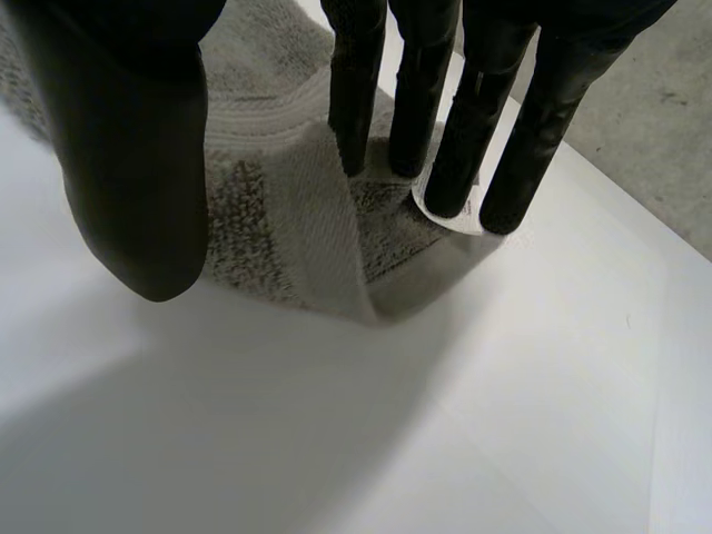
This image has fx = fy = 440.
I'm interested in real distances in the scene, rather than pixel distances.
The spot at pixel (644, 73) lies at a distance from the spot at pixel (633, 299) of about 37.9 cm.
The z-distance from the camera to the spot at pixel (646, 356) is 24.0 cm.
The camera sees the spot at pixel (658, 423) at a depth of 20.5 cm.
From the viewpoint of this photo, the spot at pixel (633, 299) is 28.4 cm away.
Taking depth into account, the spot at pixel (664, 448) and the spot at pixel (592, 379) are 4.2 cm apart.
